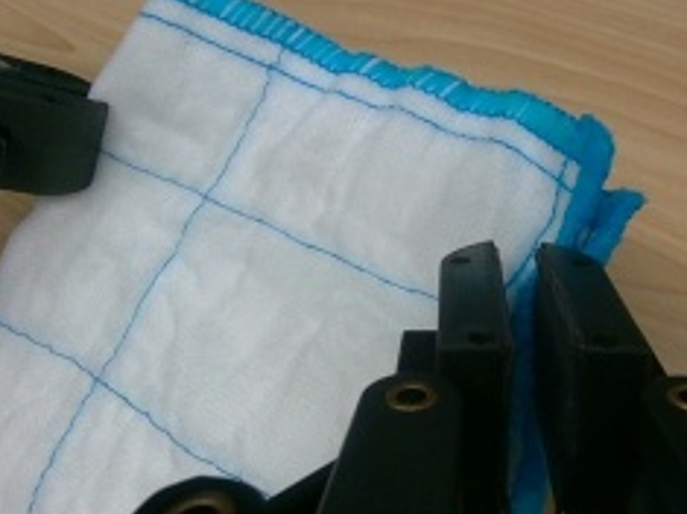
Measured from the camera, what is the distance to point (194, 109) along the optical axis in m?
0.143

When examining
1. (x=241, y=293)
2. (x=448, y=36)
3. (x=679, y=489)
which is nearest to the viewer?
(x=679, y=489)

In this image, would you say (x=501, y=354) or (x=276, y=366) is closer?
(x=501, y=354)

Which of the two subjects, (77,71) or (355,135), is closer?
(355,135)

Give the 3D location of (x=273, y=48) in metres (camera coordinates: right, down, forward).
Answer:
(-0.014, -0.044, 0.138)

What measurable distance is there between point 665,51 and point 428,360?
0.638ft

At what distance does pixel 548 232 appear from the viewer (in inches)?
3.81

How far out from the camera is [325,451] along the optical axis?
0.102 metres

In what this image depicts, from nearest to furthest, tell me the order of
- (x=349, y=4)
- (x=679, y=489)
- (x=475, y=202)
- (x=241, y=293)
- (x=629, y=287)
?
(x=679, y=489) < (x=475, y=202) < (x=241, y=293) < (x=629, y=287) < (x=349, y=4)

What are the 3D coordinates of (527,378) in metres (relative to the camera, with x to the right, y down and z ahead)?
(0.027, 0.018, 0.089)

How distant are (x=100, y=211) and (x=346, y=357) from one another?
69 millimetres

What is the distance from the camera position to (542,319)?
86mm

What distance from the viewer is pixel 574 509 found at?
2.82 inches

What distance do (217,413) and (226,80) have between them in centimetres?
6.9

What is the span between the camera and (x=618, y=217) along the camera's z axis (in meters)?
0.098

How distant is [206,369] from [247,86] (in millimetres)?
59

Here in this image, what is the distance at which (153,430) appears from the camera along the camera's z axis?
4.85 inches

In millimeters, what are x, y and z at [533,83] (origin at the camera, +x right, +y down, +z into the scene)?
(69, -63, 224)

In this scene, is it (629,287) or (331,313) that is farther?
(629,287)

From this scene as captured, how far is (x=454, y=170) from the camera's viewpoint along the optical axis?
105 mm

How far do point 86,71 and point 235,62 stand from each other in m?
0.171

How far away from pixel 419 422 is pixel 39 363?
3.93 inches

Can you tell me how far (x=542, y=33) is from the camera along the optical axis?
0.239 metres
